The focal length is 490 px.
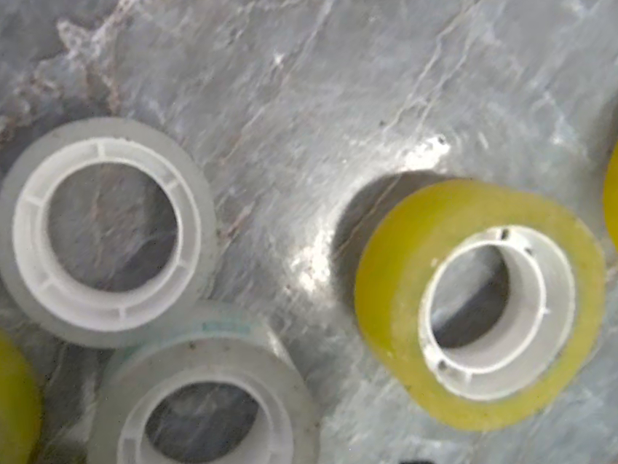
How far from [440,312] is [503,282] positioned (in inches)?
0.66

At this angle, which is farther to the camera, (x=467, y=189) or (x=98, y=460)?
(x=467, y=189)

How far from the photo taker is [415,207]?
0.367 feet

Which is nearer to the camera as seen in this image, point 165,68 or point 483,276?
point 165,68

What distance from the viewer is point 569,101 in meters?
0.123

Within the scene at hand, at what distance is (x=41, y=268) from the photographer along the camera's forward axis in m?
0.093

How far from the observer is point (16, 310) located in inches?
3.73

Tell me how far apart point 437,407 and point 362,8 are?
81mm

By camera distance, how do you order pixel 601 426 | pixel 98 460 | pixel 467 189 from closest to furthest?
pixel 98 460, pixel 467 189, pixel 601 426

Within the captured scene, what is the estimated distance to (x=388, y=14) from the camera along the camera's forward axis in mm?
105

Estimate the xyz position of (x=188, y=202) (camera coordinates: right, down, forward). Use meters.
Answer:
(-0.025, -0.006, 0.099)

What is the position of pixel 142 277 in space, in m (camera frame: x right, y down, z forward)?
(-0.036, 0.009, 0.102)

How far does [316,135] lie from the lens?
106 mm

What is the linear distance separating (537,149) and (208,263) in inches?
3.12

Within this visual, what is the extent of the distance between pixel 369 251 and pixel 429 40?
44 millimetres

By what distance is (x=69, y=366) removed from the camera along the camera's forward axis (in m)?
0.101

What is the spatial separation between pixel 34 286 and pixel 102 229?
0.056 feet

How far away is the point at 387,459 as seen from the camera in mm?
131

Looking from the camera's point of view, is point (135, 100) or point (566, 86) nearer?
point (135, 100)

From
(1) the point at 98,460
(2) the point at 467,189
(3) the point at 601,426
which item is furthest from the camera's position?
(3) the point at 601,426

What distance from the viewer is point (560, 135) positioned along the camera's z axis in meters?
0.124

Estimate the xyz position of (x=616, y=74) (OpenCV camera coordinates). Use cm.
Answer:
(6.9, -3.4, 12.5)

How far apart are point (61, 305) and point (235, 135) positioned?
4.9cm
